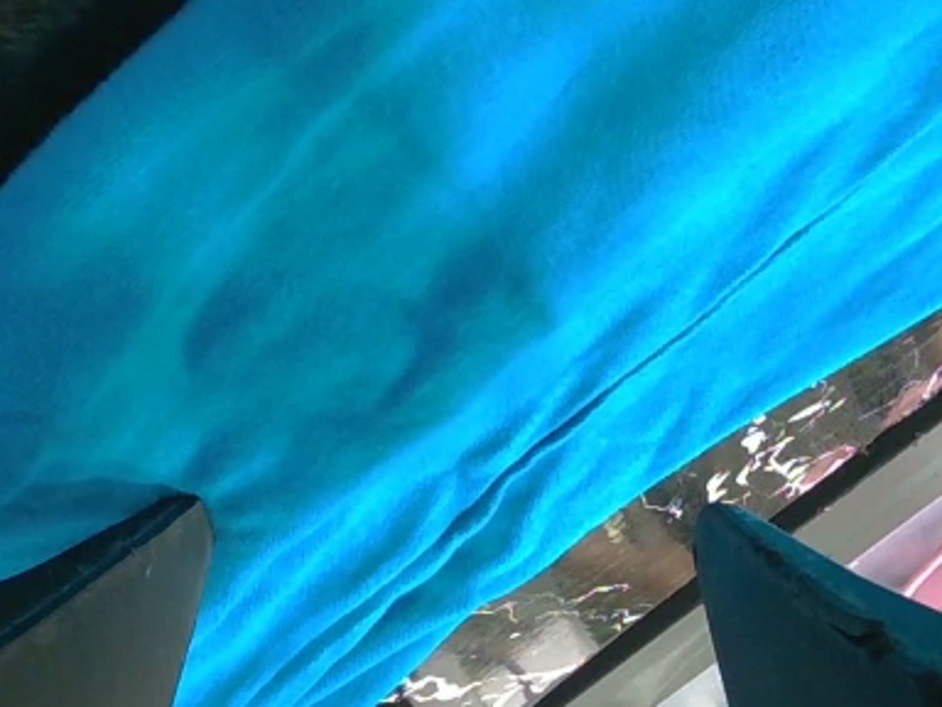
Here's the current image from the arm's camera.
Input: Hey, is the hand aimed at the teal cloth @ (594, 116) to within about 4 centimeters?
Output: No
Input: How far to go forward till I'm level with the teal cloth @ (594, 116), in centimeters?
Output: 2.1
